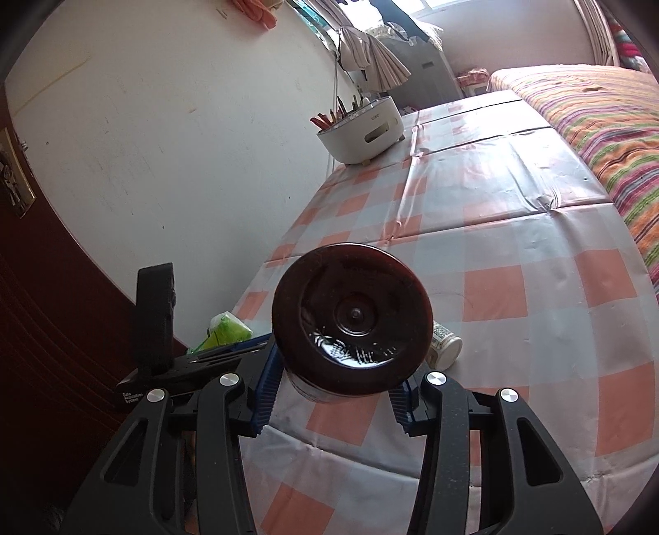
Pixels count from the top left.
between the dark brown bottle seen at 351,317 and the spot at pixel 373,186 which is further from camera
The spot at pixel 373,186, by depth.
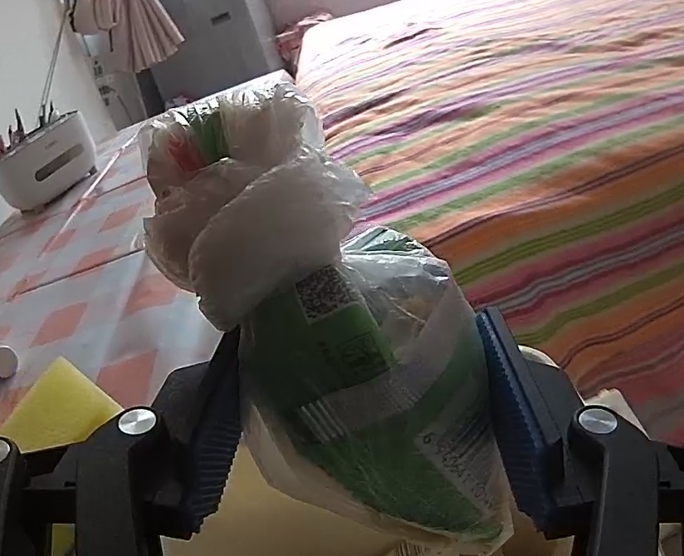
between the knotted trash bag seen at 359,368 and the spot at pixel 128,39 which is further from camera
The spot at pixel 128,39, by depth.
